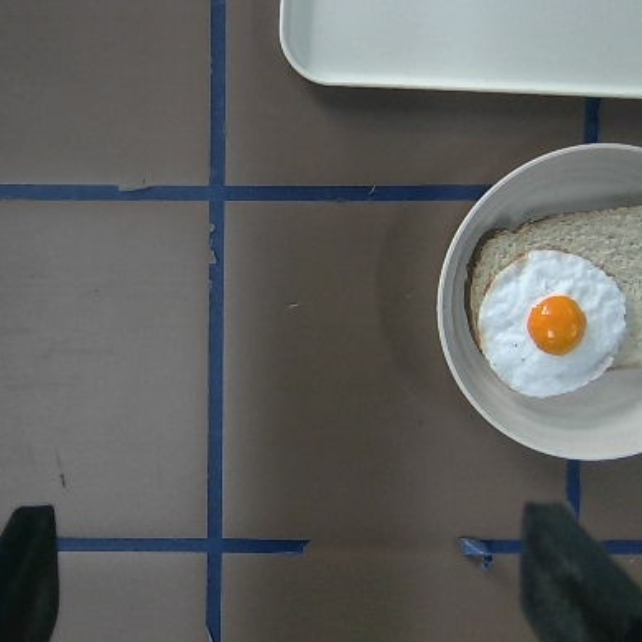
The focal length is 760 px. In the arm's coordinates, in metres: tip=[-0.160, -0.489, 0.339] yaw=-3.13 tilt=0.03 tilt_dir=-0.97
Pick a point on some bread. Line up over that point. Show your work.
Bread: pixel (637, 244)
Going straight down, the gripper lands at: (251, 295)
Gap right in the picture: about 0.241 m
Gap up in the picture: about 0.034 m
Picture right, in the arm's axes = (cos(yaw), sin(yaw)) = (cos(-3.13), sin(-3.13)) = (-1.000, -0.012)
Picture up, in the arm's axes = (-sin(yaw), cos(yaw)) = (0.012, -1.000)
Move = gap right * picture right + gap up * picture up = 0.241 * (-1.000, -0.012) + 0.034 * (0.012, -1.000) = (-0.241, -0.037) m
New position = tip + move = (-0.160, -0.489) + (-0.241, -0.037) = (-0.401, -0.526) m
Length of the move = sqrt((-0.241)^2 + (-0.037)^2) = 0.244 m
Lined up already (within 0.02 m)? 0.244 >= 0.02, so no
